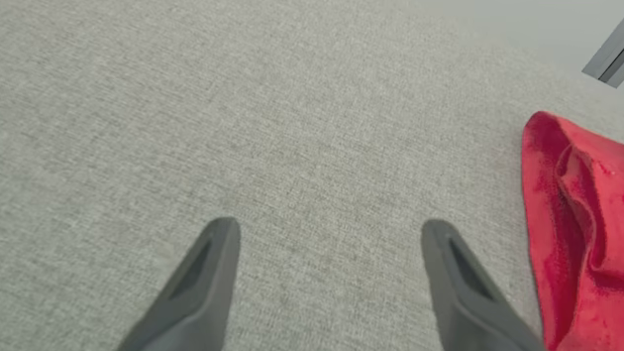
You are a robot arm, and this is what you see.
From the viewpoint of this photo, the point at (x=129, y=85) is 21.3 cm away.
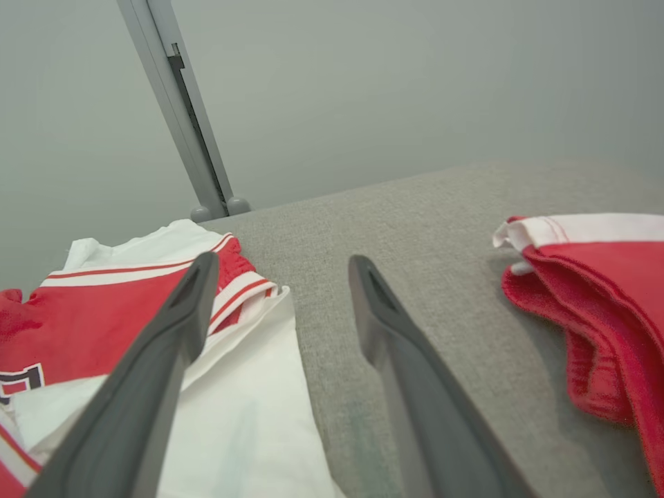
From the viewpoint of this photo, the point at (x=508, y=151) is 65.3 cm away.
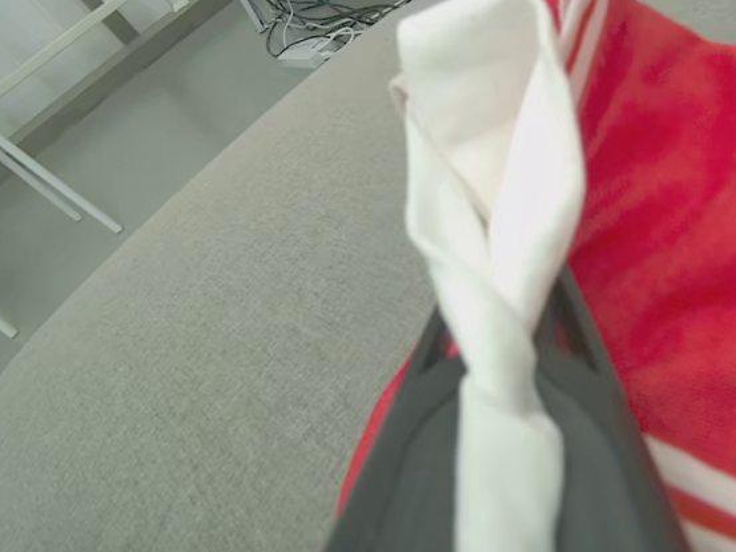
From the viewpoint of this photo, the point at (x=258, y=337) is 29.2 cm away.
